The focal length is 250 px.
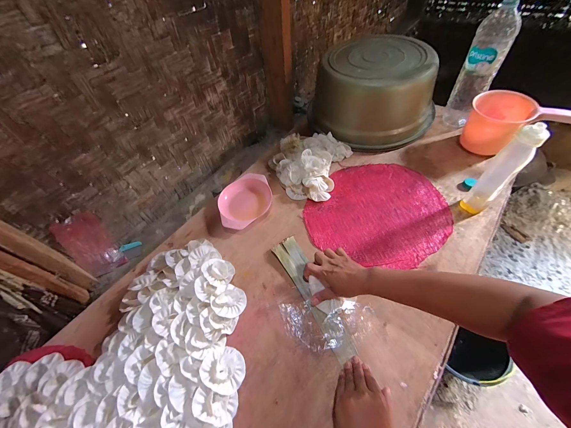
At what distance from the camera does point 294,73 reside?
1012mm

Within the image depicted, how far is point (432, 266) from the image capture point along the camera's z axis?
0.536 meters

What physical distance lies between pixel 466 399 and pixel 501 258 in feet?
2.740

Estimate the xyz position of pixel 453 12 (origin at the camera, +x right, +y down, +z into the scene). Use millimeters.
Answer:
(1037, -1243, 1528)

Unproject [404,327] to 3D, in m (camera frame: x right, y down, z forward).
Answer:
(0.227, 0.218, 0.474)

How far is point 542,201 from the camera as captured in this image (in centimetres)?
151.3

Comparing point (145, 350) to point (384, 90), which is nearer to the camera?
point (145, 350)

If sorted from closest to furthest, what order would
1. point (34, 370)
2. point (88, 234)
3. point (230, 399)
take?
point (230, 399) → point (34, 370) → point (88, 234)

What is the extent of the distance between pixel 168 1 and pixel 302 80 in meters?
0.640

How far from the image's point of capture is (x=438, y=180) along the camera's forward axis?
67.3 centimetres

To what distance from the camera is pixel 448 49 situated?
1.238 metres

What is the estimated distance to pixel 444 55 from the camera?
4.222ft

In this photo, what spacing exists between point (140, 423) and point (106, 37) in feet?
2.408

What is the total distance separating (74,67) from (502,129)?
98.1cm

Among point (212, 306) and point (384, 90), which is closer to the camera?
point (212, 306)

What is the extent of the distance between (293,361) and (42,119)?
68.5cm

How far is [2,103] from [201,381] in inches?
23.90

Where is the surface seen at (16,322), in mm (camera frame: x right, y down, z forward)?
(-519, 209, 477)

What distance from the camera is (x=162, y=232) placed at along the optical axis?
781mm

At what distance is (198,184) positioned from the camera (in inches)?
35.27

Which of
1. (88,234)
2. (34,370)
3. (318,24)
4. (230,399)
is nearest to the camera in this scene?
(230,399)

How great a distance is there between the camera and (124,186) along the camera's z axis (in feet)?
2.280

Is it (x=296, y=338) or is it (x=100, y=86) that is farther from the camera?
(x=100, y=86)
